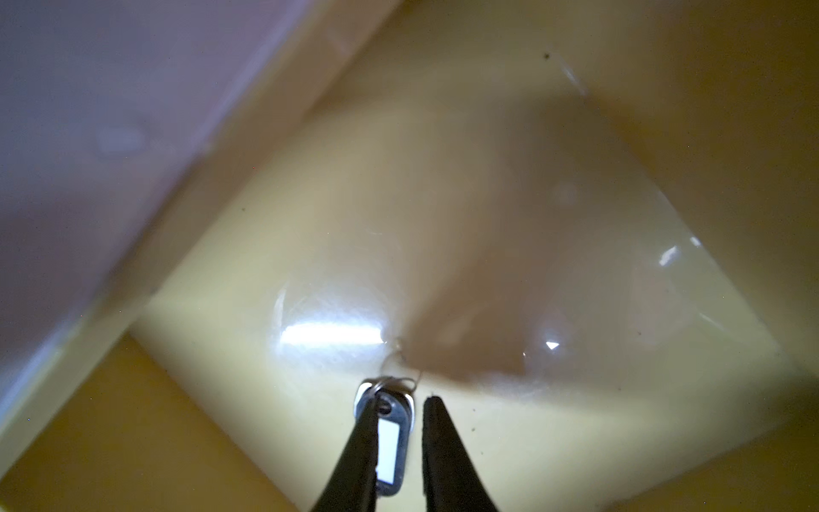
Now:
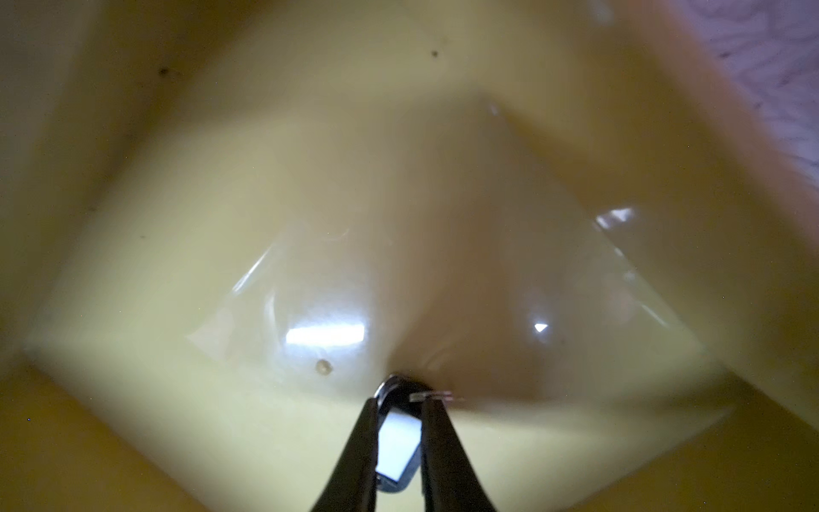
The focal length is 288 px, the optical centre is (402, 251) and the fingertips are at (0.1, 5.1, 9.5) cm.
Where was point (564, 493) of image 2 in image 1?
[620, 482]
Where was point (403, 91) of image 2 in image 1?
[514, 88]
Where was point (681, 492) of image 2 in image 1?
[749, 488]
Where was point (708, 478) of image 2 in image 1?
[778, 476]
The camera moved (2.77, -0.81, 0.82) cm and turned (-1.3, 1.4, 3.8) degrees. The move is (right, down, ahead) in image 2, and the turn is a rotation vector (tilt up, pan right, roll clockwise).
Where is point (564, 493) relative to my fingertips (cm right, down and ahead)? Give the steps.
Same point in image 1: (620, 482)
Lens distortion: small
Without the rotation = (620, 482) rotated by (1.3, -1.4, -3.8) degrees = (620, 453)
Disparity in x = 620 - 564 = 56 px
Pixels from centre = 620 - 402 = 218 px
Depth = (focal length · move right - pixels from centre · move ahead) / disparity = (288 · 2.77 - 218 · 0.82) / 56 = (797.76 - 178.76) / 56 = 619 / 56 = 11.1 cm
Right of the camera ≈ 6.2 cm
Down from the camera ≈ 8.7 cm
Offset = (right, down, depth) - fingertips = (6.2, 8.7, 11.1) - (0.1, 5.1, 9.5) = (6.1, 3.6, 1.6) cm
Is that point where the fingertips would close? no
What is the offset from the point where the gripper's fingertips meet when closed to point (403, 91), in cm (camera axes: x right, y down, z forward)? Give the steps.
Same point in image 1: (514, 88)
Lens distortion: small
Without the rotation = (514, 88) rotated by (1.3, -1.4, -3.8) degrees = (496, 74)
Disparity in x = 496 - 403 = 93 px
Pixels from centre = 496 - 402 = 94 px
Depth = (focal length · move right - pixels from centre · move ahead) / disparity = (288 · 2.77 - 94 · 0.82) / 93 = (797.76 - 77.08) / 93 = 720.68 / 93 = 7.7 cm
Right of the camera ≈ 0.0 cm
Down from the camera ≈ -4.0 cm
Offset = (right, down, depth) - fingertips = (0.0, -4.0, 7.7) - (0.1, 5.1, 9.5) = (-0.1, -9.1, -1.8) cm
Is that point where the fingertips would close? no
